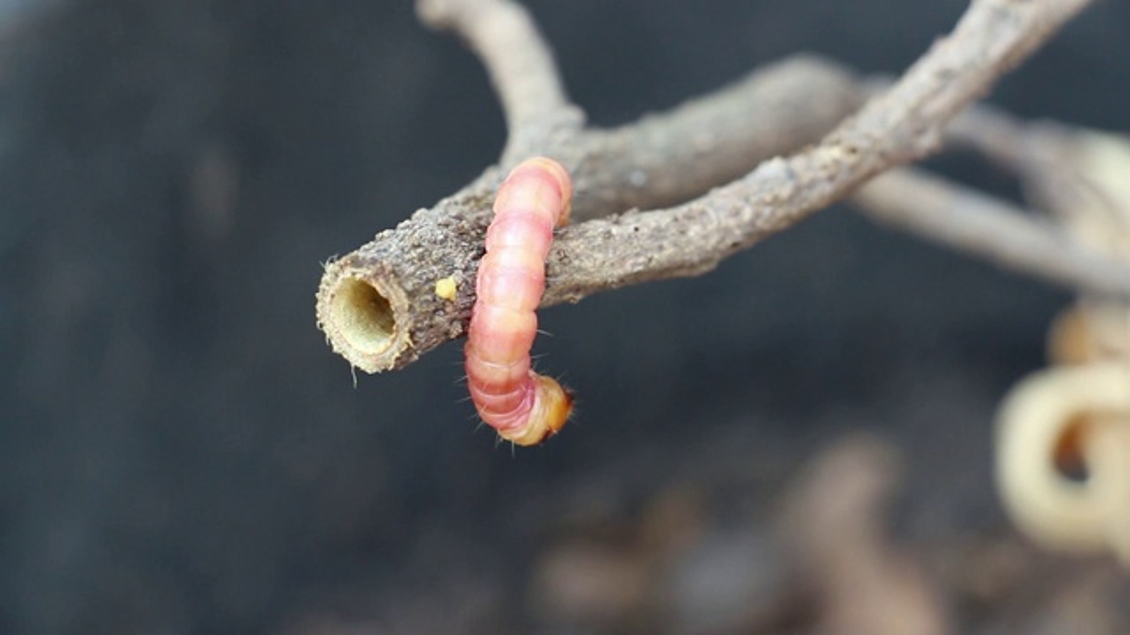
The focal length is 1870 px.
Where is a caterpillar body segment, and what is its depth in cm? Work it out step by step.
Pixel: (518, 306)
Opposite edges: (511, 440), (528, 161)
Size in the image = √((528 − 511)² + (440 − 161)²) = 280 px
Physical size ≈ 2.3 cm
Distance = focal length × physical size ÷ size in the image = 1870 × 2.3 ÷ 280 = 15.4 cm
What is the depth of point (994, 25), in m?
0.193
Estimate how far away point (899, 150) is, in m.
0.189
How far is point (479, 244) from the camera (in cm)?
15.7
